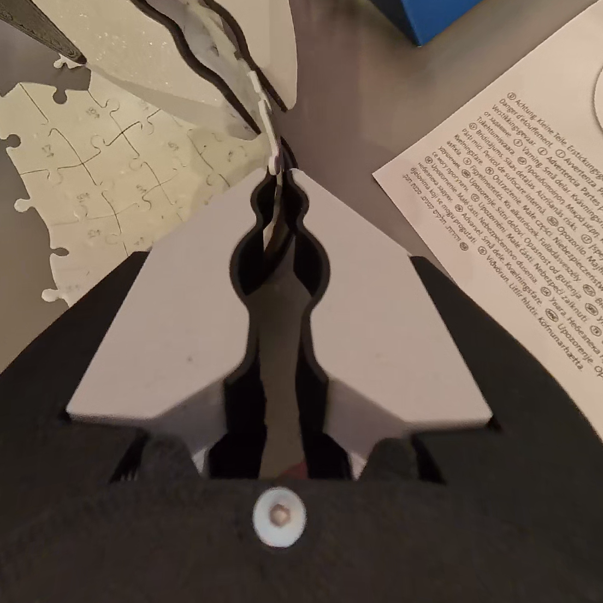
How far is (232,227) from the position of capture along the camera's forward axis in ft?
0.331

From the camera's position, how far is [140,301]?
83 millimetres

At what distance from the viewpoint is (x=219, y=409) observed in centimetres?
7.4

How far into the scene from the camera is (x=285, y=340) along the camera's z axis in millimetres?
174

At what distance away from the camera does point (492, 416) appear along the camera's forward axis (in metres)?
0.071

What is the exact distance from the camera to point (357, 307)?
85 mm

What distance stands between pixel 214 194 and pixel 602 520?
158 mm

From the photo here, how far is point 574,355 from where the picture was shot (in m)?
0.136

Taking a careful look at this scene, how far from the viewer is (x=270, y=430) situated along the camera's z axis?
174mm

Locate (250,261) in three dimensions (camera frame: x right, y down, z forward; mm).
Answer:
(-12, -11, 102)

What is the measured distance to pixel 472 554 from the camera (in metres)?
0.054

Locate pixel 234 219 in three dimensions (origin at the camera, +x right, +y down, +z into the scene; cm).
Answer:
(-1.7, -2.1, 10.4)

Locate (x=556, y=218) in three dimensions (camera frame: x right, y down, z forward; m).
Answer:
(0.079, -0.028, 0.139)

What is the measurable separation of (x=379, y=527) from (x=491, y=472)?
0.019 metres
